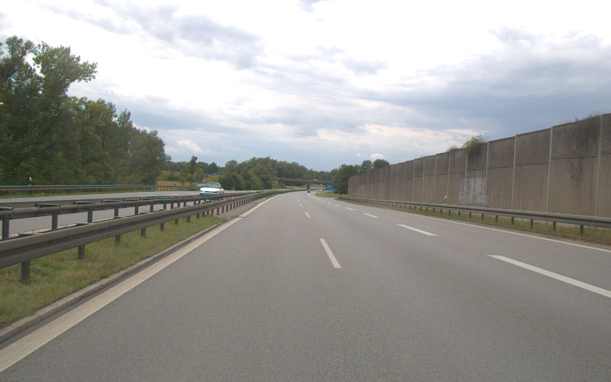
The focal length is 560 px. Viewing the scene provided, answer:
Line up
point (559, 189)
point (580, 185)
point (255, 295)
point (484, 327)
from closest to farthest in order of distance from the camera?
point (484, 327) < point (255, 295) < point (580, 185) < point (559, 189)

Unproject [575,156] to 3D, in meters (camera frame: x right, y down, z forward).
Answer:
(10.92, -1.31, 22.49)

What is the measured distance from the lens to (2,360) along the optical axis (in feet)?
16.6

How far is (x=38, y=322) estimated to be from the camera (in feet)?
20.1

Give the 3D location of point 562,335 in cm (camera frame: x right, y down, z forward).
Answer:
(276, 148, 600)

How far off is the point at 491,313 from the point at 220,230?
44.1 feet

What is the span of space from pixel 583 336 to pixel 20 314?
6.08 m

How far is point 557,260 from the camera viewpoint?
12588 mm

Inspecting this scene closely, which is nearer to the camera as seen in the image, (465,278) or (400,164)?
(465,278)

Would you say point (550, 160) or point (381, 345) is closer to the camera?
point (381, 345)

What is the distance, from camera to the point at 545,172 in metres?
25.1

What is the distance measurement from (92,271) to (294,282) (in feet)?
10.7

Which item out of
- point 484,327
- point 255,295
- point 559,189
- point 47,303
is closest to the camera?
point 484,327

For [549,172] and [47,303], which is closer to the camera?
[47,303]

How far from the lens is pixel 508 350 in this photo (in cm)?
545

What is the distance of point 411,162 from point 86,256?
46.2m

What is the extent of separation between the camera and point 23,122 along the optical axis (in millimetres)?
77252

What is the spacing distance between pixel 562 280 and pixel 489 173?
77.2ft

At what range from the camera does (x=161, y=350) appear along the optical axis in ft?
17.5

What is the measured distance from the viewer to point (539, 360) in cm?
515

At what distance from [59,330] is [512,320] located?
5131 mm

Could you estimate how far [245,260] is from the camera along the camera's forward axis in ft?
39.1

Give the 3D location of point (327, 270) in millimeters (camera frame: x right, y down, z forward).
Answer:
(415, 1424, 10627)
